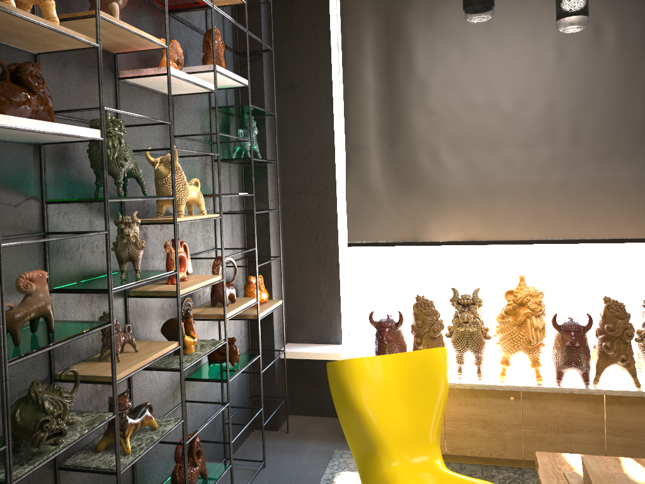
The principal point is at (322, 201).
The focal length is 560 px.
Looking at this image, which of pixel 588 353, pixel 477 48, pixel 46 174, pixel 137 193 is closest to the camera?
pixel 46 174

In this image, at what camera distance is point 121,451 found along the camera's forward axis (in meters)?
2.21

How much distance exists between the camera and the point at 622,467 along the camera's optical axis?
108 inches

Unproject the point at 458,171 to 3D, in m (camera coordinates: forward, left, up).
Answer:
(3.96, -0.97, 0.22)

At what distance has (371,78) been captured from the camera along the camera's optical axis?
4.11 metres

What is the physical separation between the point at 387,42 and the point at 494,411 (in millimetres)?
2586

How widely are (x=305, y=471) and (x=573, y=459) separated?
1553 millimetres

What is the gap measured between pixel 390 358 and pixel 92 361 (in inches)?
56.3

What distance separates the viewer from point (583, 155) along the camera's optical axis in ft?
12.4

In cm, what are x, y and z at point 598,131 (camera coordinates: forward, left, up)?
(376, -186, 47)

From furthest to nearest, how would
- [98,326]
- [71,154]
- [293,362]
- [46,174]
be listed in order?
1. [293,362]
2. [71,154]
3. [46,174]
4. [98,326]

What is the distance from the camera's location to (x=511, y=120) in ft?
12.7

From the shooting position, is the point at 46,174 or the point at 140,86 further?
the point at 140,86

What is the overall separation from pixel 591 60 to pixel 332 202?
2.03 metres

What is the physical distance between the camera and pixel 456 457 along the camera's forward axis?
3.46 m

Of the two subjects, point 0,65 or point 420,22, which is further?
point 420,22

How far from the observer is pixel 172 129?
2.51 metres

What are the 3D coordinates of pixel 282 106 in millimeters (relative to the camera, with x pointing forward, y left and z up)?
(4275, 307, 732)

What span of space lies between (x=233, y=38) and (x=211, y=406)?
2.47 meters

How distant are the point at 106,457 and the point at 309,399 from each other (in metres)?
2.31

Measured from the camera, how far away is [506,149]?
3897 millimetres

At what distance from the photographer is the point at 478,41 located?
12.9 ft

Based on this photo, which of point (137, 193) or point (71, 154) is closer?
point (71, 154)
